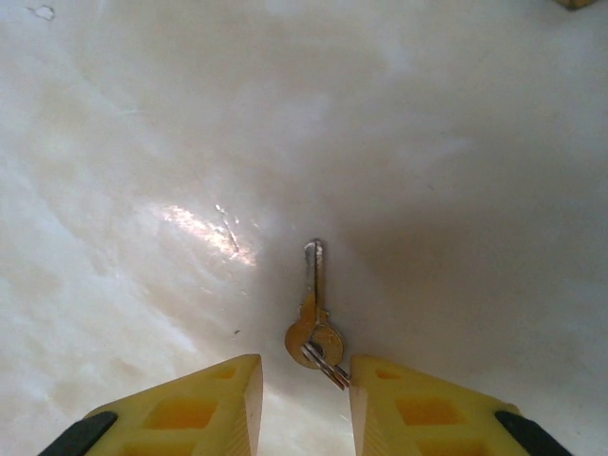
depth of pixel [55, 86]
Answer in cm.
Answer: 9.6cm
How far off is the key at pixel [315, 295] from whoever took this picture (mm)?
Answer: 94mm
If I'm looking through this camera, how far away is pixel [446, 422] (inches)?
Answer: 2.8in
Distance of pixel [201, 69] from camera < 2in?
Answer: no
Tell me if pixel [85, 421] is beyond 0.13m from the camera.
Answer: no
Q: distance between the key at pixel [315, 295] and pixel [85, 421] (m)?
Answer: 0.053m
